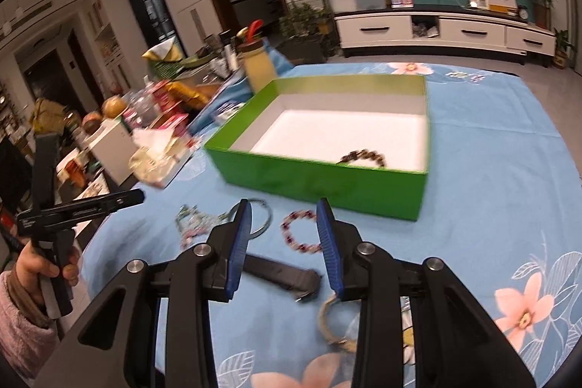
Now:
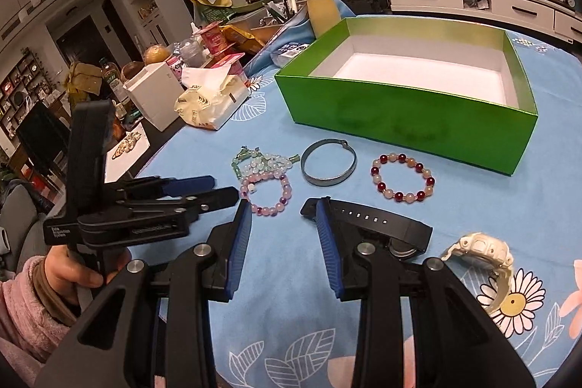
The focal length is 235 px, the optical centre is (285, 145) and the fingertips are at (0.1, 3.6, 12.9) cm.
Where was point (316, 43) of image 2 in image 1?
[245, 108]
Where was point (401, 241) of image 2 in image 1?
[296, 287]
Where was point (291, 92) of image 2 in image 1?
[219, 159]
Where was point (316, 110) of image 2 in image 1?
[239, 174]
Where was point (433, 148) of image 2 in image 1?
[339, 203]
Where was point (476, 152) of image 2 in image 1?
[376, 204]
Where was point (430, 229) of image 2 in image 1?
[320, 277]
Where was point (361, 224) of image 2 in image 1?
[267, 274]
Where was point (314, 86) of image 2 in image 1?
[233, 157]
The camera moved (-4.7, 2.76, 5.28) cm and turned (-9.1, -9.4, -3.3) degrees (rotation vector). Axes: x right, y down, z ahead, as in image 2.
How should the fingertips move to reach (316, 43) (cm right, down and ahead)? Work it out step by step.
Same point in image 1: (245, 108)
Lens distortion: too large to triangulate
Depth ≈ 31.0 cm
Right of the camera ≈ 4.3 cm
Down from the camera ≈ -14.5 cm
From the fingertips = (right, down, depth) - fingertips = (4.3, -14.5, 31.0) - (0.1, 3.6, 12.9) = (4.2, -18.1, 18.1) cm
Between the fingers? no
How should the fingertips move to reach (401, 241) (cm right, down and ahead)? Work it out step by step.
Same point in image 1: (296, 287)
Lens distortion: too large to triangulate
Depth ≈ 13.6 cm
Right of the camera ≈ 7.9 cm
Down from the camera ≈ 6.6 cm
From the fingertips = (right, down, depth) - fingertips = (7.9, 6.6, 13.6) - (0.1, 3.6, 12.9) = (7.8, 3.0, 0.7) cm
Between the fingers? no
